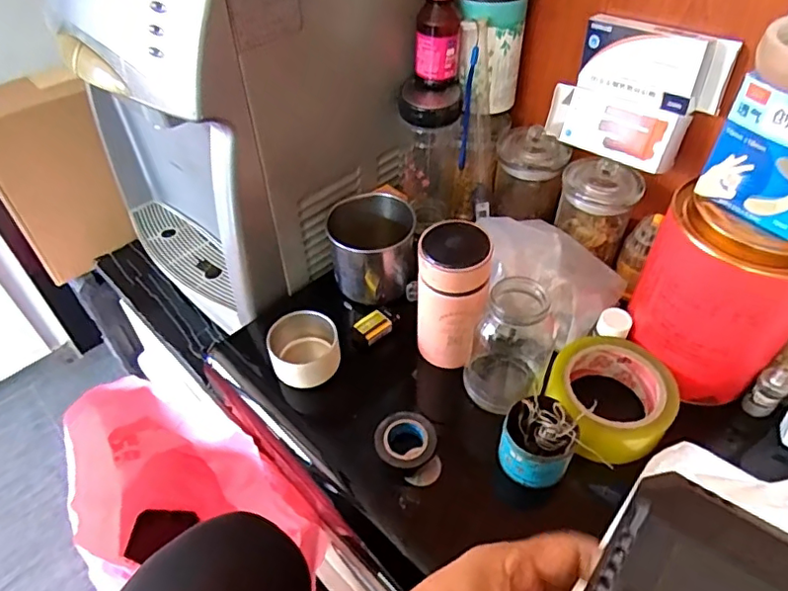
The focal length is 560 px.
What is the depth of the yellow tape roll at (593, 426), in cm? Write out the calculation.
Opposite edges: (544, 394), (679, 394)
Real span ≈ 11.9 cm
Span in the image = 679 − 544 = 135 px
Depth = focal length × real span / span in the image = 560 × 11.9 / 135 = 49.4 cm
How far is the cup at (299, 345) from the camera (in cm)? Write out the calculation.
Opposite edges: (303, 310), (303, 389)
Real span ≈ 7.7 cm
Span in the image = 389 − 310 = 79 px
Depth = focal length × real span / span in the image = 560 × 7.7 / 79 = 54.6 cm
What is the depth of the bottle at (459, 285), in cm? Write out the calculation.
Opposite edges: (455, 219), (453, 369)
Real span ≈ 13.7 cm
Span in the image = √((455 − 453)² + (369 − 219)²) = 150 px
Depth = focal length × real span / span in the image = 560 × 13.7 / 150 = 51.1 cm
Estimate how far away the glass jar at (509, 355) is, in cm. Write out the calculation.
Opposite edges: (533, 279), (489, 412)
Real span ≈ 12.3 cm
Span in the image = √((533 − 489)² + (412 − 279)²) = 140 px
Depth = focal length × real span / span in the image = 560 × 12.3 / 140 = 49.2 cm
